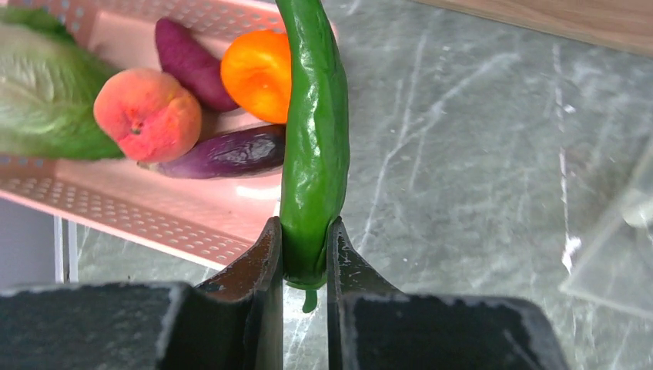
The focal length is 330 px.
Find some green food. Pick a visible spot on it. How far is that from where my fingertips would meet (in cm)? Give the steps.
Where the fingertips would meet: pixel (311, 226), depth ~ 14.9 cm
Green food: pixel (53, 75), depth ~ 24.8 cm
Ahead = object depth - fingertip depth = 24.8 - 14.9 = 9.9 cm
Right of the fingertips ~ -19.9 cm
Down from the fingertips ~ -10.2 cm
Distance = sqrt(ahead**2 + right**2 + down**2) = sqrt(9.9**2 + (-19.9)**2 + (-10.2)**2) = 24.5 cm
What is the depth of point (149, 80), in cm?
26.1
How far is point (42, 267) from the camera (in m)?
0.384
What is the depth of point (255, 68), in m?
0.269
